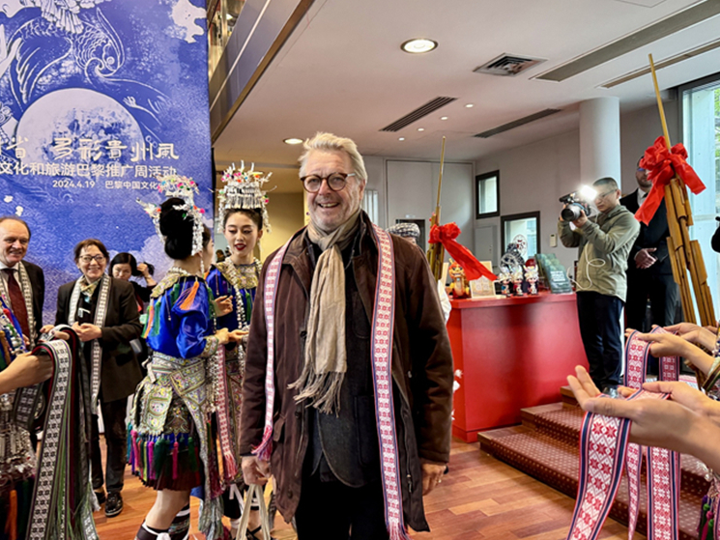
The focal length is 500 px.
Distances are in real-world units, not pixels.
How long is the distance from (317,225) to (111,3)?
113 inches

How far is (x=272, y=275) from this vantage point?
1.52 m

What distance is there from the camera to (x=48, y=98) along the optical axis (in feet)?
10.5

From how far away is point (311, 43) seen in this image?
391 centimetres

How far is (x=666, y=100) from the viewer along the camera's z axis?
18.3ft

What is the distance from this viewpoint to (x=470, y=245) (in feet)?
31.2

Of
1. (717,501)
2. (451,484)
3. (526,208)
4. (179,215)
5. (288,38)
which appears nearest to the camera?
(717,501)

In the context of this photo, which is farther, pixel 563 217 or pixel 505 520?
pixel 563 217

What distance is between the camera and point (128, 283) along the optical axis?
9.81 feet

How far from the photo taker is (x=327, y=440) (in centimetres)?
135

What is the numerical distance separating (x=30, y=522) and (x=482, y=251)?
337 inches

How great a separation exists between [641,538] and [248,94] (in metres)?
4.85

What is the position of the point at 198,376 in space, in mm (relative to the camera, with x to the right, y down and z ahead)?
(-661, 435, 2042)

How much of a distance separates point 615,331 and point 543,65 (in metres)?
2.59

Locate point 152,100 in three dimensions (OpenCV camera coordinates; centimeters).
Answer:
(-143, -116, 341)

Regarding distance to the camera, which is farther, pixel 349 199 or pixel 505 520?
pixel 505 520

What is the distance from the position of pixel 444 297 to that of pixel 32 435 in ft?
7.52

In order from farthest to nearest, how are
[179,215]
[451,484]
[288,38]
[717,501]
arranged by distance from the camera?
[288,38] → [451,484] → [179,215] → [717,501]

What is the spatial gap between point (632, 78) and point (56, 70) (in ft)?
16.5

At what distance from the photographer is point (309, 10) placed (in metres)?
3.42

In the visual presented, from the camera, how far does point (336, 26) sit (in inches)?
142

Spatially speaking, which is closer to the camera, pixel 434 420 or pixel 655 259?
pixel 434 420

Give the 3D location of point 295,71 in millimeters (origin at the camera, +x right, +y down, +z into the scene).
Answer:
(-588, -1802, 4498)
